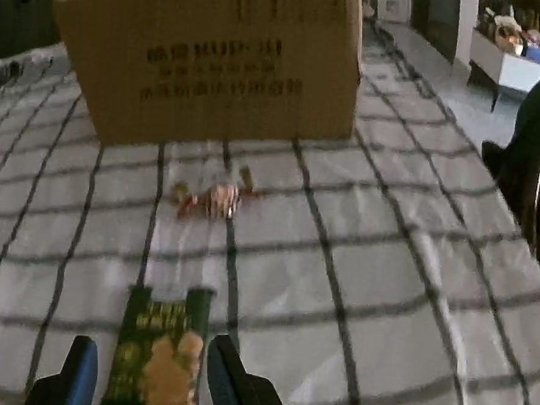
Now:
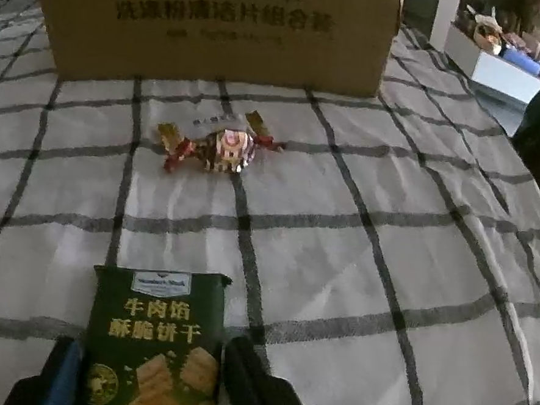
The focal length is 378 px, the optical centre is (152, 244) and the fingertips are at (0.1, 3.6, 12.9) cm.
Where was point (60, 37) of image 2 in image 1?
[99, 114]
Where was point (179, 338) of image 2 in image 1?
[178, 326]
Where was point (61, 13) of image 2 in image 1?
[97, 97]
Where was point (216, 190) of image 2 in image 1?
[213, 229]
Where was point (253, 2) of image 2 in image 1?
[239, 79]
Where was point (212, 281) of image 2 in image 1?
[201, 290]
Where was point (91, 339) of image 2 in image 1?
[124, 329]
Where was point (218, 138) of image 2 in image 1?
[212, 193]
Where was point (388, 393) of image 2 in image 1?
[325, 363]
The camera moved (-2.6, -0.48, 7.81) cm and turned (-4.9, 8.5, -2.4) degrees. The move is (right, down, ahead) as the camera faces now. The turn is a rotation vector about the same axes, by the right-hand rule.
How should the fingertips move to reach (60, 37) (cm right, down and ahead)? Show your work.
Match in image 1: (99, 114)
Lens distortion: too large to triangulate
Depth by eye ≈ 22.6 cm
Right of the camera ≈ -6.3 cm
Down from the camera ≈ -14.2 cm
Offset = (right, down, depth) - fingertips = (-6.3, -14.2, 22.6) - (0.1, 3.6, 12.9) = (-6.4, -17.8, 9.7) cm
If I closed now, would that point be between the fingertips? no
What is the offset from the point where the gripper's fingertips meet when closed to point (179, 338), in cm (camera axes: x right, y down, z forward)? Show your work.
Match in image 1: (178, 326)
Lens distortion: small
With the camera's turn undone = (178, 326) rotated by (4.9, -8.5, 2.4) degrees = (119, 293)
Parallax in x = 119 - 179 = -60 px
Pixels from centre = 119 - 152 = -33 px
Depth = (focal length * move right - pixels from centre * move ahead) / parallax = (378 * (-2.6) - (-33) * 7.81) / (-60) = (-982.8 - (-257.73)) / (-60) = -725.07 / (-60) = 12.1 cm
Right of the camera = (x - centre x) * depth / focal length = (179 - 152) * 12.1 / 378 = 0.9 cm
Down from the camera = (y - centre y) * depth / focal length = (338 - 244) * 12.1 / 378 = 3.0 cm
Offset = (right, down, depth) - fingertips = (0.9, 3.0, 12.1) - (0.1, 3.6, 12.9) = (0.8, -0.6, -0.8) cm
If I closed now, would that point be between the fingertips? yes
